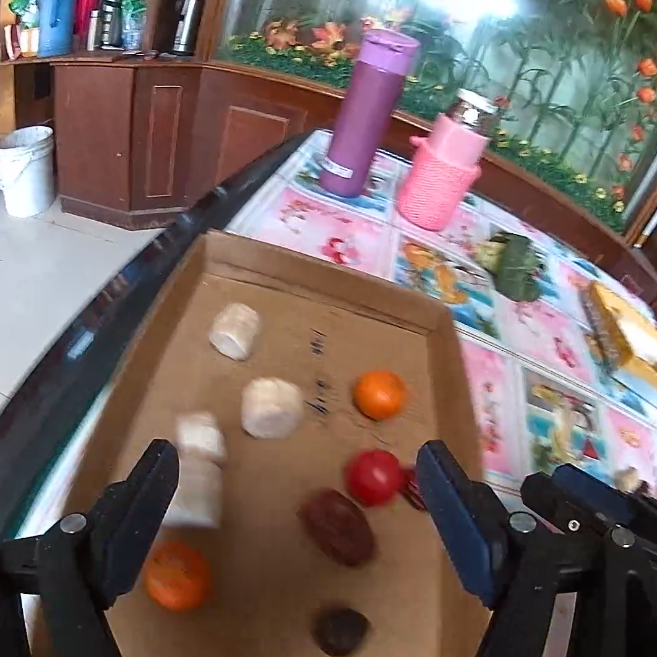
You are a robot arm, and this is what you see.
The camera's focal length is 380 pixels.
Set the gripper width for the orange fruit at (381, 394): how wide is it?
=> 1.4 in.
Find the distance between the darker fruit at (341, 631) and the red tomato at (373, 477).
=> 3.3 in.
Next, the distance between the shallow cardboard tray at (331, 272) and the dark red date at (336, 527).
=> 7.3 in.
